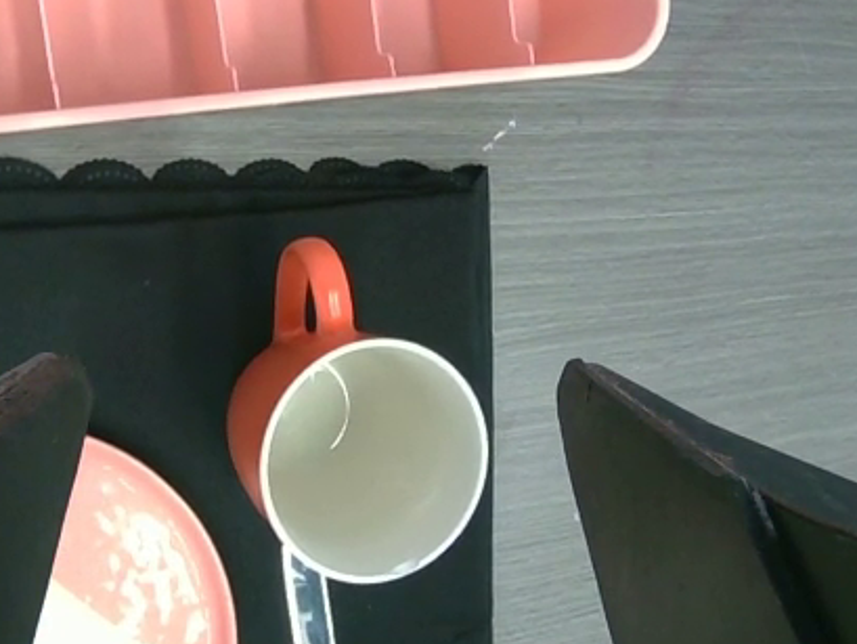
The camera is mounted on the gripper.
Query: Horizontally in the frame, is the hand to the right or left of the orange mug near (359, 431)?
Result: Left.
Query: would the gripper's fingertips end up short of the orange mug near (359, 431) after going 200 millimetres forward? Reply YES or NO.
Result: NO.
